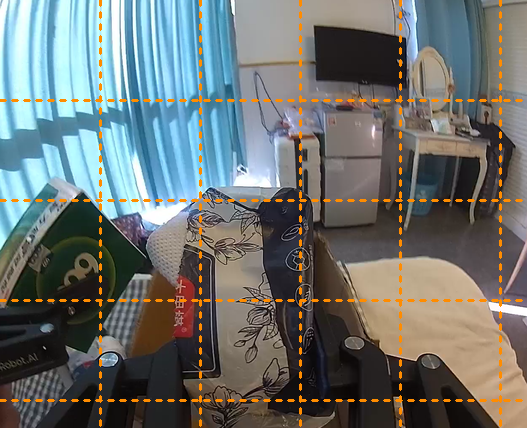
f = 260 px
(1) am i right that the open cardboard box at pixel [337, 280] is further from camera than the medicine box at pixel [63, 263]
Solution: yes
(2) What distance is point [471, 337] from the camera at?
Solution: Roughly 11.6in.
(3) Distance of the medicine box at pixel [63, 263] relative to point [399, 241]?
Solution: approx 70.6in
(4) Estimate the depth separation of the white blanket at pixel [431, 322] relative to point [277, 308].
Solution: Approximately 10.2in.
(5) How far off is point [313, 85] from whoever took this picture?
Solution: Approximately 67.3in.
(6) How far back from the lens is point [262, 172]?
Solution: Its depth is about 69.3in.
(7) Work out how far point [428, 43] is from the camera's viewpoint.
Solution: Point [428, 43] sits about 55.8in away.
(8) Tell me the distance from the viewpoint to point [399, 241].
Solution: Roughly 62.2in.
